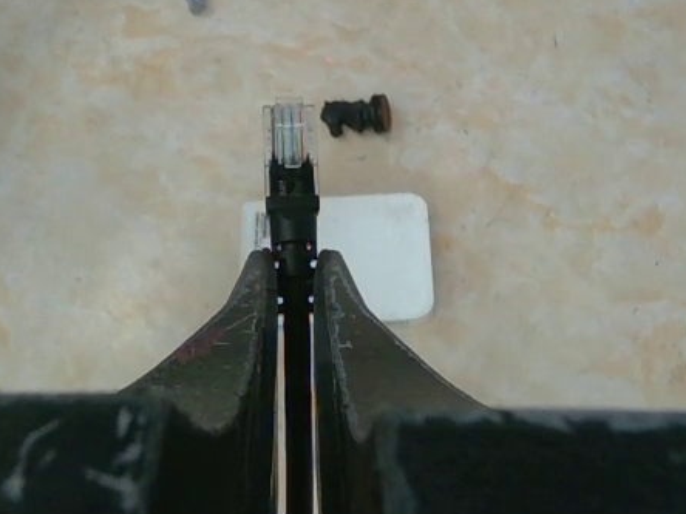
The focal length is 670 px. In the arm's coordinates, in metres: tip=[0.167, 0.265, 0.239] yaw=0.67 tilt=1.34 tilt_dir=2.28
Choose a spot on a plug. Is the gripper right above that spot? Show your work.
Plug: pixel (289, 136)
Spot straight below the gripper: (302, 263)
Offset right in the image ≈ -0.001 m
Offset up in the image ≈ 0.023 m
Image right, in the arm's axes = (cos(yaw), sin(yaw)) = (cos(0.67), sin(0.67)) = (0.784, 0.621)
Image up, in the arm's axes = (-sin(yaw), cos(yaw)) = (-0.621, 0.784)
Move = offset right × image right + offset up × image up = -0.001 × (0.784, 0.621) + 0.023 × (-0.621, 0.784) = (-0.015, 0.017) m
Target = tip + move = (0.167, 0.265) + (-0.015, 0.017) = (0.152, 0.282) m
Distance to move = √((-0.015)² + 0.017²) = 0.023 m
Lined up (within 0.02 m)? 0.023 ≥ 0.02, so no
